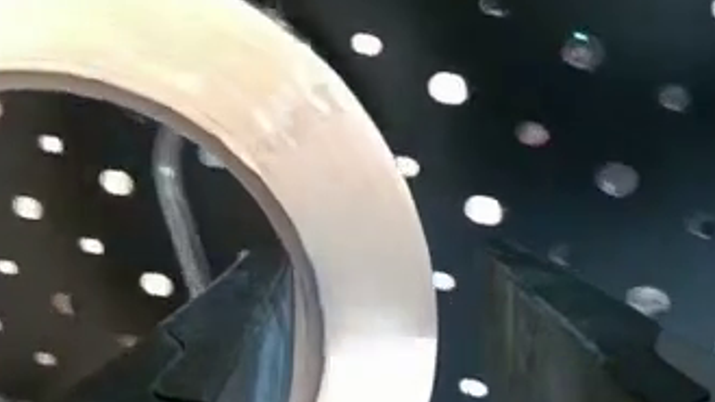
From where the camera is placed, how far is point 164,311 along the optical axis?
0.16 meters

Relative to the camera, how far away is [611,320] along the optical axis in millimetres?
79

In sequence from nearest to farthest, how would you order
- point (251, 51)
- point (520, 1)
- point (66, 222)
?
point (251, 51)
point (520, 1)
point (66, 222)

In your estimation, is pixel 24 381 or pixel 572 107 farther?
pixel 24 381

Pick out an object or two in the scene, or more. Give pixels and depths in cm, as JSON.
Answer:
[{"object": "thin metal hook", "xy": [170, 214], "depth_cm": 15.1}]

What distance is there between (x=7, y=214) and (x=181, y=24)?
0.10 metres

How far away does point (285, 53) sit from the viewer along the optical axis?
0.09 m

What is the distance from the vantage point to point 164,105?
0.09 m

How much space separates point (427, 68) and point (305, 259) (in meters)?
0.05

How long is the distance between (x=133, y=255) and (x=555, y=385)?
0.10 meters

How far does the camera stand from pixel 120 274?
159 mm

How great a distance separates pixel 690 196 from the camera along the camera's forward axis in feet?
0.44

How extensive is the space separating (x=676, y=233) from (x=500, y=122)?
3.9 centimetres

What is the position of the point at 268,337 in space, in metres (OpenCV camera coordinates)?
(-0.010, 0.016, 0.082)

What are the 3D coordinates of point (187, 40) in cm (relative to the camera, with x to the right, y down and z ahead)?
(-2.1, -2.0, 8.5)

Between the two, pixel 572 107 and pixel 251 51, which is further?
pixel 572 107

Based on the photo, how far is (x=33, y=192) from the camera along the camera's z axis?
0.16 metres

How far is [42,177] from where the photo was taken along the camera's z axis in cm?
15.4
